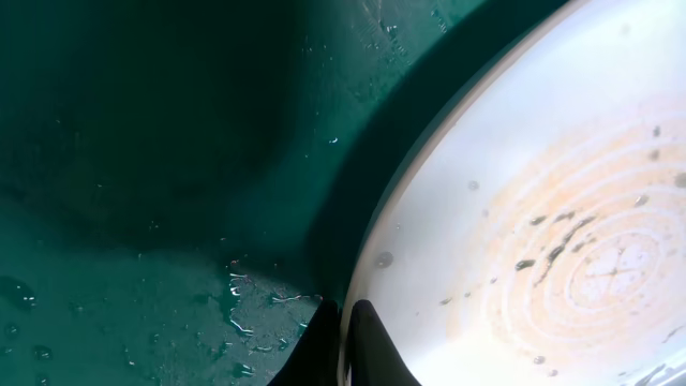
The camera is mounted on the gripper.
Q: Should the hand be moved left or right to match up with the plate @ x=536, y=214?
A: right
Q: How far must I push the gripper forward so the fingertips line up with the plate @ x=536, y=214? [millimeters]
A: 12
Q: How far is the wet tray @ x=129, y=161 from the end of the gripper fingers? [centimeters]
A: 6.5
